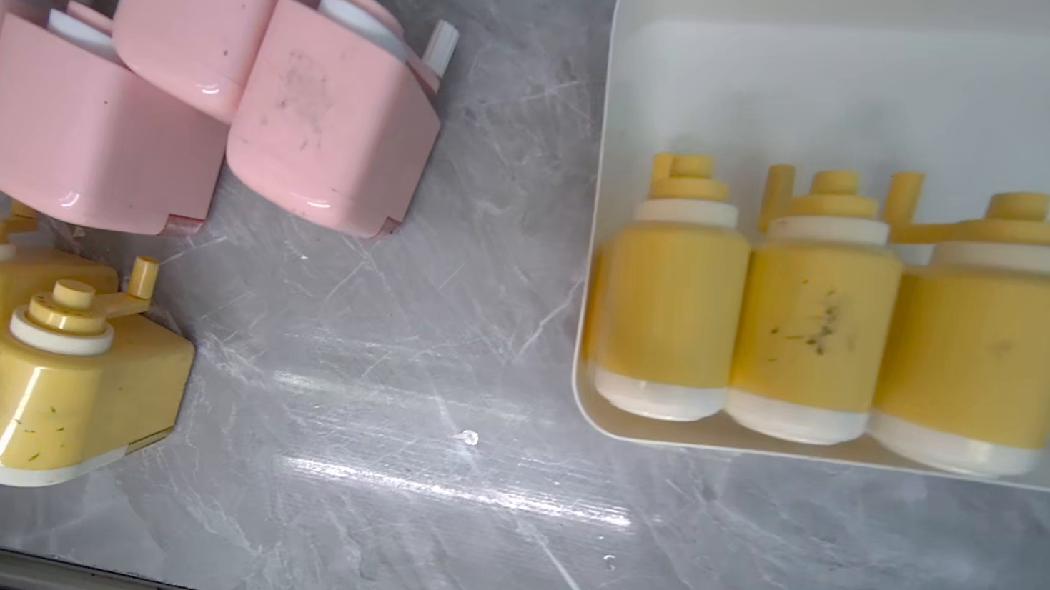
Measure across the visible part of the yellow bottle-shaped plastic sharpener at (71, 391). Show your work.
True size: about 8.1 cm
Opposite edges: (32, 297), (103, 465)
Size in the image = sqrt((103 - 32)^2 + (465 - 297)^2) = 182 px
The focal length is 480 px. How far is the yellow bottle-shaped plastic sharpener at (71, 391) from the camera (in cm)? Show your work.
Distance from the camera = focal length * true size / size in the image = 480 * 8.1 / 182 = 21.4 cm
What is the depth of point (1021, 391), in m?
0.149
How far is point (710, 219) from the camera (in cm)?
16.1
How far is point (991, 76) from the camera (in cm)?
20.9
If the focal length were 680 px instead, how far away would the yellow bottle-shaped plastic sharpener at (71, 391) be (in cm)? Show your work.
Distance from the camera = focal length * true size / size in the image = 680 * 8.1 / 182 = 30.3 cm
